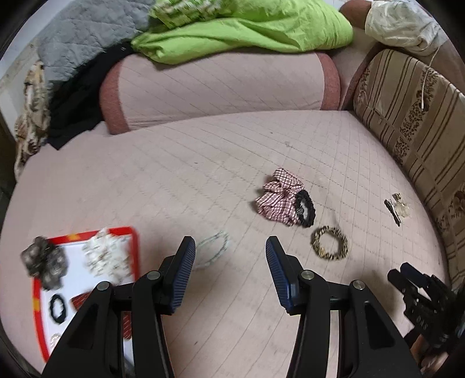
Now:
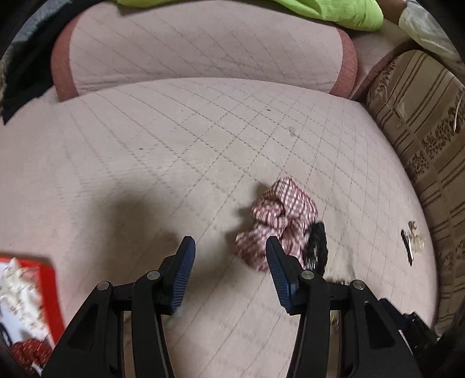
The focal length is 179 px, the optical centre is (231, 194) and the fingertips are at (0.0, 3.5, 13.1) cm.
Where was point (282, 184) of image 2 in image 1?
[277, 171]
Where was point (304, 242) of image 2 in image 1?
[294, 199]
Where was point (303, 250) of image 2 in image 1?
[294, 204]
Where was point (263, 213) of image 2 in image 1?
[269, 186]
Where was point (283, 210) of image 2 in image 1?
[279, 183]
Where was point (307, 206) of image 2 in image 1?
[293, 181]
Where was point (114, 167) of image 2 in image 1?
[180, 174]
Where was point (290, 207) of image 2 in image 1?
[283, 182]
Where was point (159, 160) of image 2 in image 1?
[208, 168]
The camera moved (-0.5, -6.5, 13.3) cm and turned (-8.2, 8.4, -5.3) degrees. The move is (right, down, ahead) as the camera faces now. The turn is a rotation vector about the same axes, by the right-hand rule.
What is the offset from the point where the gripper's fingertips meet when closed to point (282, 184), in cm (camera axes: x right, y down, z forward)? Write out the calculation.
In image 1: (277, 171)
Lens distortion: small
With the camera's turn undone = (277, 171) rotated by (8.2, -8.4, 5.3) degrees = (254, 148)
Parallax in y = 148 - 184 = -36 px
Pixels from centre = 148 - 194 = -46 px
Depth = (focal length * move down - pixels from centre * move ahead) / parallax = (179 * (-6.5) - (-46) * 13.3) / (-36) = (-1163.5 - (-611.8)) / (-36) = -551.7 / (-36) = 15.3 cm
Right of the camera = (x - centre x) * depth / focal length = (282 - 231) * 15.3 / 179 = 4.4 cm
Down from the camera = (y - centre y) * depth / focal length = (184 - 194) * 15.3 / 179 = -0.9 cm
Offset = (right, down, depth) - fingertips = (4.4, -0.9, 15.3) - (0.0, 3.5, 13.1) = (4.4, -4.4, 2.2) cm
Between the fingers? no
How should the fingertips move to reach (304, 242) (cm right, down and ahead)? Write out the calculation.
In image 1: (294, 199)
Lens distortion: small
With the camera's turn undone = (294, 199) rotated by (8.2, -8.4, 5.3) degrees = (266, 178)
Parallax in y = 178 - 242 = -64 px
Pixels from centre = 178 - 194 = -16 px
Depth = (focal length * move down - pixels from centre * move ahead) / parallax = (179 * (-6.5) - (-16) * 13.3) / (-64) = (-1163.5 - (-212.8)) / (-64) = -950.7 / (-64) = 14.9 cm
Right of the camera: about 6.6 cm
Down from the camera: about 4.3 cm
Offset = (right, down, depth) - fingertips = (6.6, 4.3, 14.9) - (0.0, 3.5, 13.1) = (6.6, 0.8, 1.8) cm
Between the fingers? no
